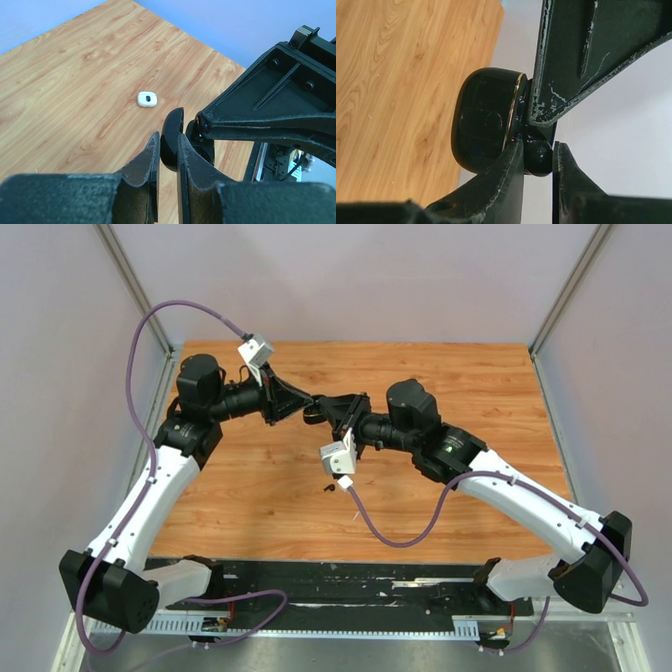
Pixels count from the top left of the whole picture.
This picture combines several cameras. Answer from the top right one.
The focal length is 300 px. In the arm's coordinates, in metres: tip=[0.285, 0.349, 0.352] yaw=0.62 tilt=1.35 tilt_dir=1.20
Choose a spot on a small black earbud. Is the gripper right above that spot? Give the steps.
Small black earbud: at (537, 156)
Where the gripper would land: (533, 151)
Gap right in the image ≈ 0.003 m
Gap up in the image ≈ -0.003 m
Image right, in the arm's axes = (cos(yaw), sin(yaw)) = (cos(0.62), sin(0.62)) = (0.814, 0.581)
Image up, in the arm's axes = (-sin(yaw), cos(yaw)) = (-0.581, 0.814)
Move = gap right × image right + gap up × image up = 0.003 × (0.814, 0.581) + (-0.003) × (-0.581, 0.814) = (0.004, -0.001) m
Goal = tip + move = (0.285, 0.349) + (0.004, -0.001) = (0.289, 0.348) m
Length of the move = √(0.004² + (-0.001)²) = 0.004 m
Lined up (within 0.02 m)? 0.004 < 0.02, so yes
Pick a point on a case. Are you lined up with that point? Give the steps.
Case: at (486, 120)
Where the gripper would land: (533, 151)
Gap right in the image ≈ -0.008 m
Gap up in the image ≈ 0.018 m
Image right, in the arm's axes = (cos(yaw), sin(yaw)) = (cos(0.62), sin(0.62)) = (0.814, 0.581)
Image up, in the arm's axes = (-sin(yaw), cos(yaw)) = (-0.581, 0.814)
Move = gap right × image right + gap up × image up = -0.008 × (0.814, 0.581) + 0.018 × (-0.581, 0.814) = (-0.017, 0.010) m
Goal = tip + move = (0.285, 0.349) + (-0.017, 0.010) = (0.268, 0.359) m
Length of the move = √((-0.017)² + 0.010²) = 0.01972 m
Lined up (within 0.02 m)? 0.01972 < 0.02, so yes
